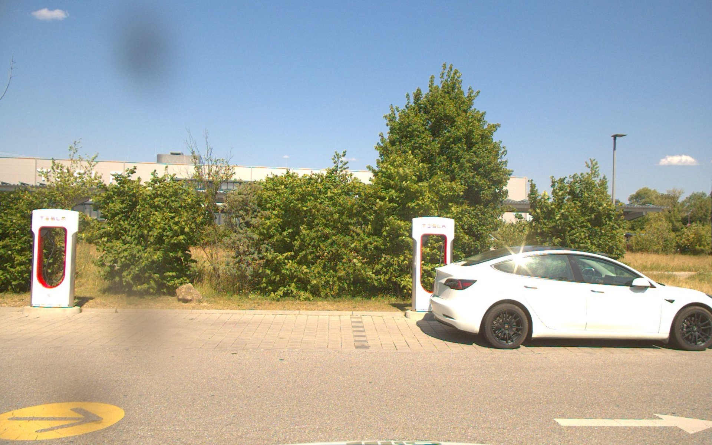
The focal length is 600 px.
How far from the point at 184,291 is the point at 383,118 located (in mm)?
7891

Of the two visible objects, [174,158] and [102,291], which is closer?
[102,291]

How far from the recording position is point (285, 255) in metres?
13.0

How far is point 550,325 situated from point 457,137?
25.5ft

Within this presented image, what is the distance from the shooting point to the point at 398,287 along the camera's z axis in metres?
14.0

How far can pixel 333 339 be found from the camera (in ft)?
29.6

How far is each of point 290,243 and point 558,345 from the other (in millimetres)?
6559

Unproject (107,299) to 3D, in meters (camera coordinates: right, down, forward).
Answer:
(-5.32, 1.60, 12.53)

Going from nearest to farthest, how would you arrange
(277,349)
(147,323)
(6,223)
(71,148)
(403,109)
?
(277,349) < (147,323) < (6,223) < (403,109) < (71,148)

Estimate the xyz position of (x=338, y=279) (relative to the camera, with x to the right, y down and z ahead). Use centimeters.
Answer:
(-54, 131, 1350)

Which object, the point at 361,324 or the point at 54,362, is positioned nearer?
the point at 54,362

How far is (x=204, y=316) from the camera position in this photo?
35.8 ft

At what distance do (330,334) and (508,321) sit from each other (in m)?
2.75

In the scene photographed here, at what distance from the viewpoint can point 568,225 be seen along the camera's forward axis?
1362cm

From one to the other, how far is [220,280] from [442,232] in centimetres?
562

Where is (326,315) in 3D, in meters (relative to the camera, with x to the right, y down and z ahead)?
(-0.66, 1.72, 11.23)

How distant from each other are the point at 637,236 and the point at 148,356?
108 feet

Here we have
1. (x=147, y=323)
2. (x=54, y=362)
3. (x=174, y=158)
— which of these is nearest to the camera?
(x=54, y=362)

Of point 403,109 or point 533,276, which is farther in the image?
point 403,109

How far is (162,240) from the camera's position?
13626 millimetres

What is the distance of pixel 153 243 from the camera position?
1322cm

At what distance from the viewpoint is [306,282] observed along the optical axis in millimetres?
13957

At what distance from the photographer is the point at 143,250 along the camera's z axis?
13.0m
